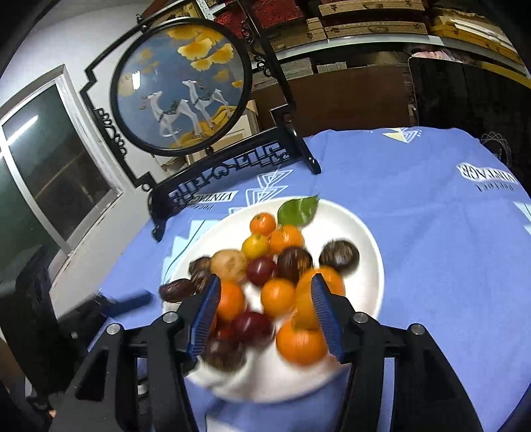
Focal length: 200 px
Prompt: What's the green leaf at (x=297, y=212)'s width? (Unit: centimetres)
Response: 5 centimetres

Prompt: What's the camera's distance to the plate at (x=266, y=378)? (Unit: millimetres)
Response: 147 millimetres

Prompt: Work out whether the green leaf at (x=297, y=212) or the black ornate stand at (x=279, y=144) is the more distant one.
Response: the black ornate stand

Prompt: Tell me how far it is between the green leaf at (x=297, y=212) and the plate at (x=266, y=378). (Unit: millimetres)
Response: 192 millimetres

